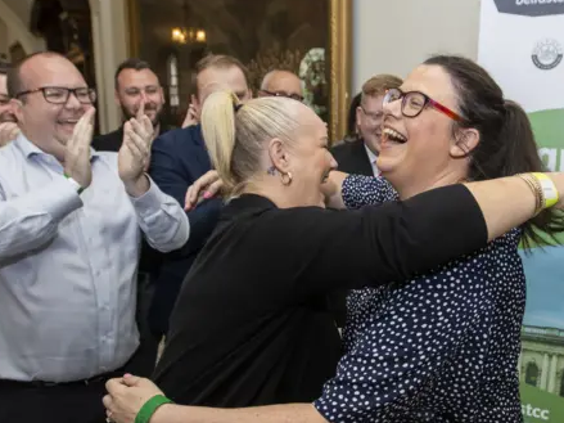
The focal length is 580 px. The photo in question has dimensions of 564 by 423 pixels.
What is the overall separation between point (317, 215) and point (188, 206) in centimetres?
93

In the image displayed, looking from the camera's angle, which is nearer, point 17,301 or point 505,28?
point 17,301

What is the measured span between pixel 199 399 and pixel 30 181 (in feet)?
3.12

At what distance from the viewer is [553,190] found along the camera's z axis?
952mm

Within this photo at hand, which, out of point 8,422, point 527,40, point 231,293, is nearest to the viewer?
point 231,293

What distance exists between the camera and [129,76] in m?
3.23

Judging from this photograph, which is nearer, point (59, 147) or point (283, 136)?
point (283, 136)

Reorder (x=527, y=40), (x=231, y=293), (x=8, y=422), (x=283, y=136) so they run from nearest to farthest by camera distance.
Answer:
(x=231, y=293)
(x=283, y=136)
(x=8, y=422)
(x=527, y=40)

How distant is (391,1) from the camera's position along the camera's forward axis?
3.13 meters

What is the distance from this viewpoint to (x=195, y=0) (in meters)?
4.66

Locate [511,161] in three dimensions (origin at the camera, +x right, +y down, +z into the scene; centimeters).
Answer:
(45, -10, 111)

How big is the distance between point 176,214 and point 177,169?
1.46 ft

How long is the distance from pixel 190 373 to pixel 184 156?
1.25m

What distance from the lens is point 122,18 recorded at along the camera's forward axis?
566 cm

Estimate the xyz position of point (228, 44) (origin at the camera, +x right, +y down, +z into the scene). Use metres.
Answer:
(-0.39, -1.24, 4.43)

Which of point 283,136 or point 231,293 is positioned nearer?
point 231,293

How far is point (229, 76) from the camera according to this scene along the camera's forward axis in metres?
2.50

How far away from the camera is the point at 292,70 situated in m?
3.76

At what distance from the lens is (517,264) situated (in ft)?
3.30

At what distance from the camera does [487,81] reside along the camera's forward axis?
109cm

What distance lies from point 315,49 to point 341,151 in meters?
0.97

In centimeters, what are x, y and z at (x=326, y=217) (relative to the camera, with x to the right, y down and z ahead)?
(7, 1, 95)

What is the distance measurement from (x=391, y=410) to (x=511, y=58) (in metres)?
1.73
